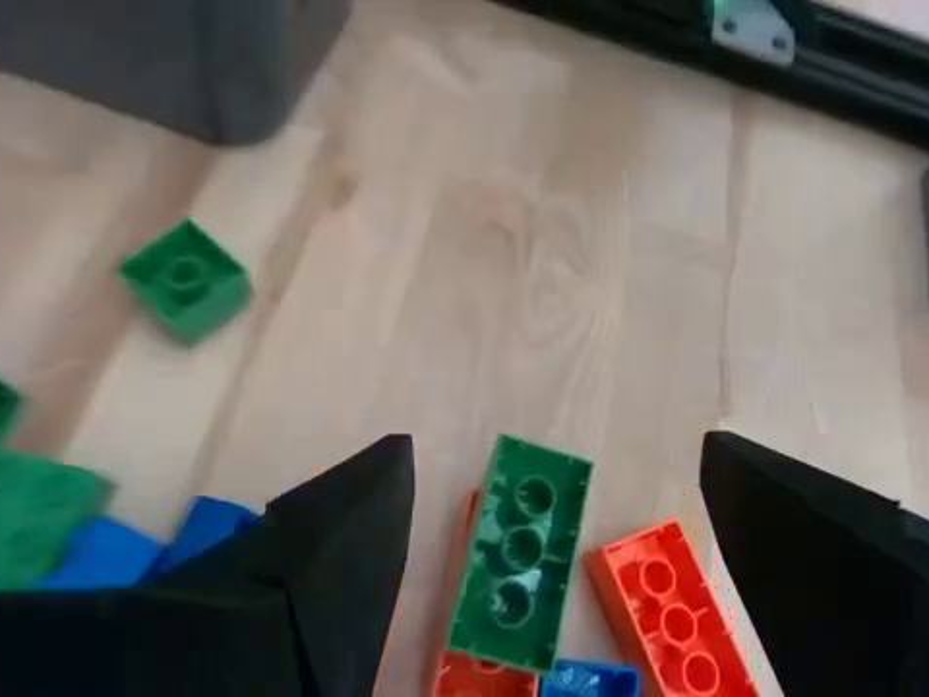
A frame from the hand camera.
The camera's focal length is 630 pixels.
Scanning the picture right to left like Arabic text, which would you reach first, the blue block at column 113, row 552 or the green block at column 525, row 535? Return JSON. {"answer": "the green block"}
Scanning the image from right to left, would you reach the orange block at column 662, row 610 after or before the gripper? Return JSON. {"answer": "before"}
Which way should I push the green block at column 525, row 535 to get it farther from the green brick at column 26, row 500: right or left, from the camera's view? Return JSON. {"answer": "right"}
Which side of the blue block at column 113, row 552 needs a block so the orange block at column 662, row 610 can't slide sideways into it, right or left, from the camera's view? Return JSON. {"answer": "right"}
